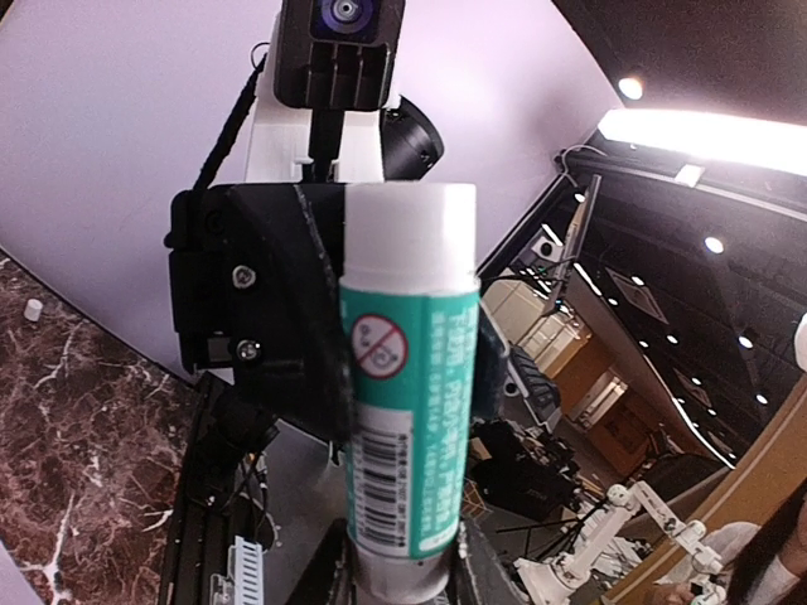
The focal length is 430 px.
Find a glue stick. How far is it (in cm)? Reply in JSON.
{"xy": [410, 284], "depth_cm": 6.1}
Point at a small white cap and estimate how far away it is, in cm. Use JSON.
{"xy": [410, 232], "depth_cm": 6.0}
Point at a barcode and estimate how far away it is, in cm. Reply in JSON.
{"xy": [380, 450], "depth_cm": 6.9}
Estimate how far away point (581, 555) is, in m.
0.797
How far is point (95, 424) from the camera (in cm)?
44.3
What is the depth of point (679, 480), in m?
2.103
